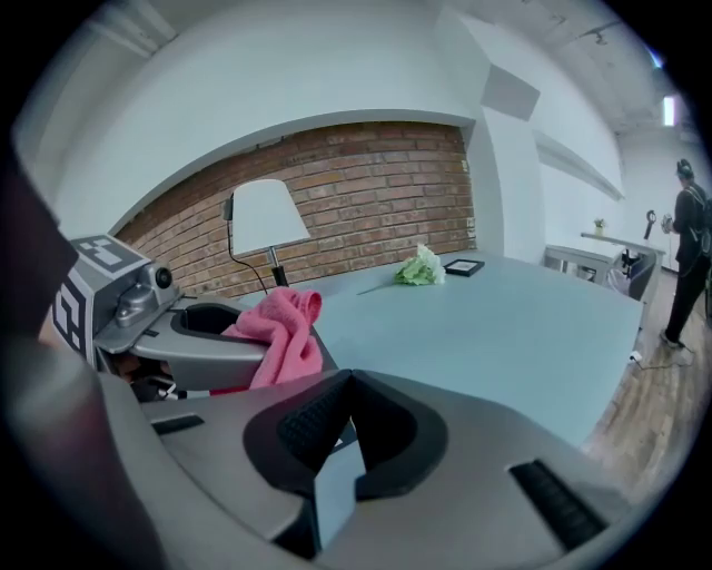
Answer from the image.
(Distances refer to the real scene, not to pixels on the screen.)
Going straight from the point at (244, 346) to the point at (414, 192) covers 84cm.
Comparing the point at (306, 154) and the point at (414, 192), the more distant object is the point at (414, 192).
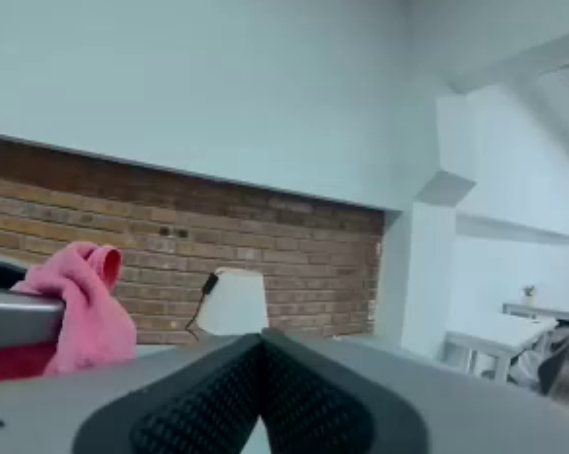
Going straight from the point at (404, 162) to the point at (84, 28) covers 154cm.
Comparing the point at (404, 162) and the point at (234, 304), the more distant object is the point at (404, 162).
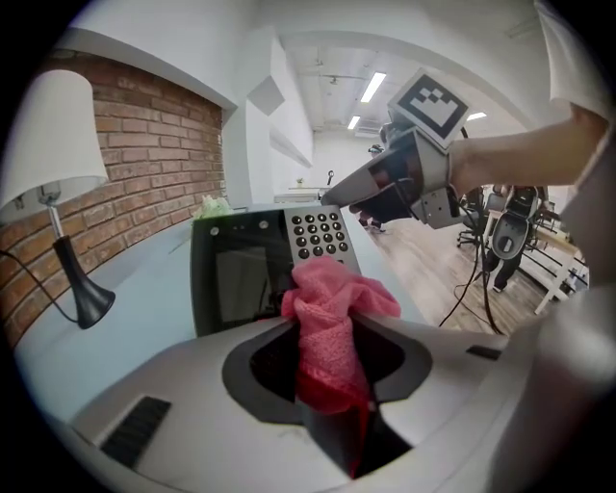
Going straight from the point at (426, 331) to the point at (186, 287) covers 29cm.
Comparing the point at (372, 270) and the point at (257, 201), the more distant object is the point at (257, 201).
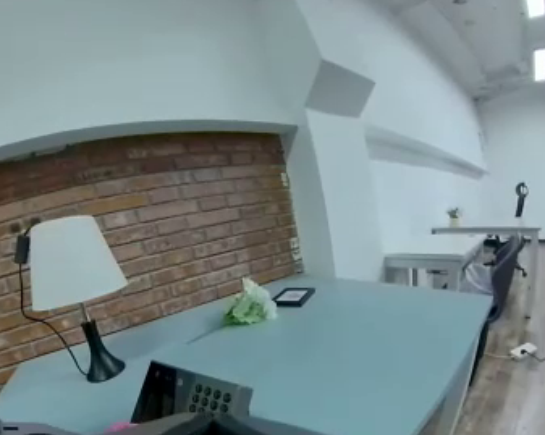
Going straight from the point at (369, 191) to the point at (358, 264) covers 37cm.
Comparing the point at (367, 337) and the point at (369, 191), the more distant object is the point at (369, 191).
